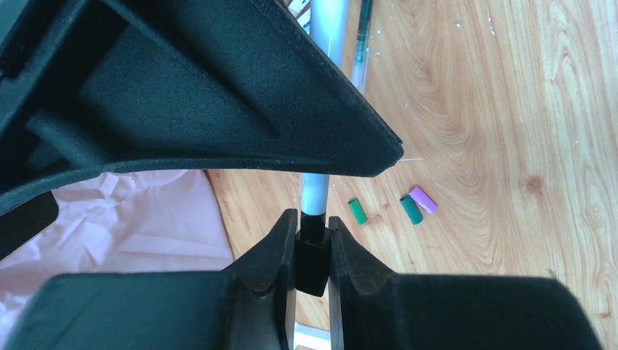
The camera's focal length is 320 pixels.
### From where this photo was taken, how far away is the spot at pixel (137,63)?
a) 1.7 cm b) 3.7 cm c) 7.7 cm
c) 7.7 cm

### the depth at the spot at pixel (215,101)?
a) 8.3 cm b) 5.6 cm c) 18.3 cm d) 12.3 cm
a) 8.3 cm

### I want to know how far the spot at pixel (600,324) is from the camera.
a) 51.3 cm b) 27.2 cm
b) 27.2 cm

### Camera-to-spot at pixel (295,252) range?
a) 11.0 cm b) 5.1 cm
a) 11.0 cm

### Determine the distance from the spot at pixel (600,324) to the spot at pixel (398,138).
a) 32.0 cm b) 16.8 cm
a) 32.0 cm

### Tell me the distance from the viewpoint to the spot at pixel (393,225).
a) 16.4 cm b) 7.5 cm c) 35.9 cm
c) 35.9 cm

